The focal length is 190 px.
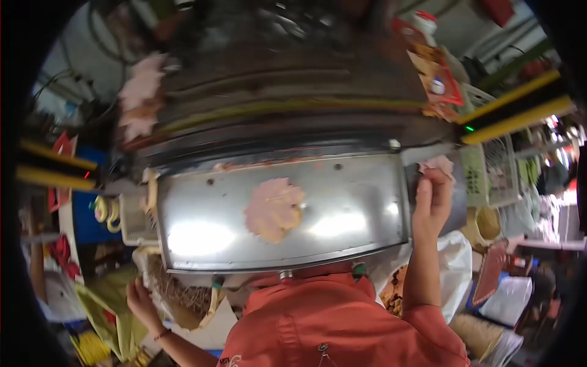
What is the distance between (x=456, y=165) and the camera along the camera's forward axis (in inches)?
14.39

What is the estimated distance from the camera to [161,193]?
322 millimetres

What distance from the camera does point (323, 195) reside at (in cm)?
35.6

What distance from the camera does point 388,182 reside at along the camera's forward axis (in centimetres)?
38.2

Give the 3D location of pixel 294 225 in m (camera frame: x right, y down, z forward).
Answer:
(-0.015, 0.063, 0.312)

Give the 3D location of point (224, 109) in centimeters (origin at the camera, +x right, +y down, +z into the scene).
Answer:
(-9.4, -9.3, 19.6)

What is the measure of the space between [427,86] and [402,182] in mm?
220

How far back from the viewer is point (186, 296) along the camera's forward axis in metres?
0.43

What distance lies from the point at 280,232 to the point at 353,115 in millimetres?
220

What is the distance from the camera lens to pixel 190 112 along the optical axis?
185mm

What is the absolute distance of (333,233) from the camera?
0.35 m

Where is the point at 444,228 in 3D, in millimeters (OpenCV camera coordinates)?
(388, 112, 404)

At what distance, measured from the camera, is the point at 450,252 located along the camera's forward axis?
1.783 feet

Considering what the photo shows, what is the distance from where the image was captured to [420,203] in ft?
0.76
